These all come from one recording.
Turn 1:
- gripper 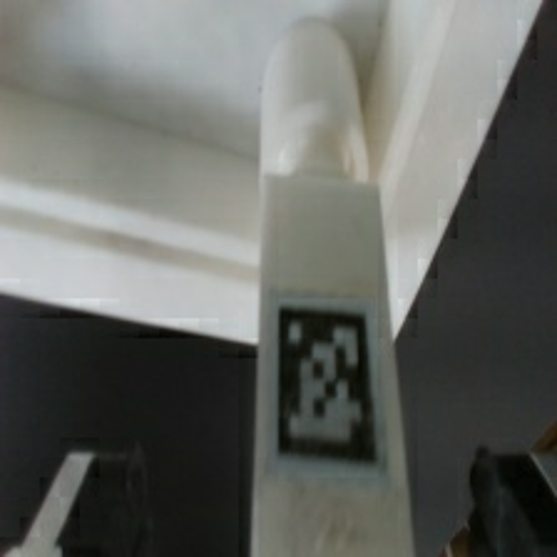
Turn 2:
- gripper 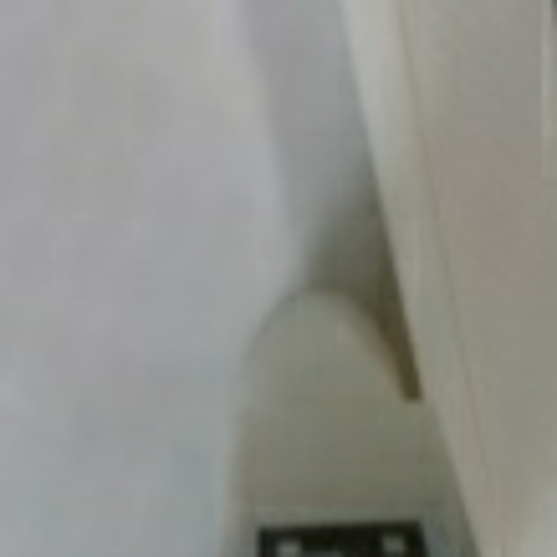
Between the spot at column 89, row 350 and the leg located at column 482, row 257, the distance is seventy-one millimetres.
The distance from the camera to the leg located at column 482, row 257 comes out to one hundred twenty millimetres.
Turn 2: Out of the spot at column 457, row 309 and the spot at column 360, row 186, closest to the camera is the spot at column 457, row 309.
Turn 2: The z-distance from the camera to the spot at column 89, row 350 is one hundred forty-seven millimetres.
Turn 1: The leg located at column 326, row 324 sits eighty-nine millimetres from the camera.
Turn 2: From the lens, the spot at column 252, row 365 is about one hundred forty-four millimetres away.
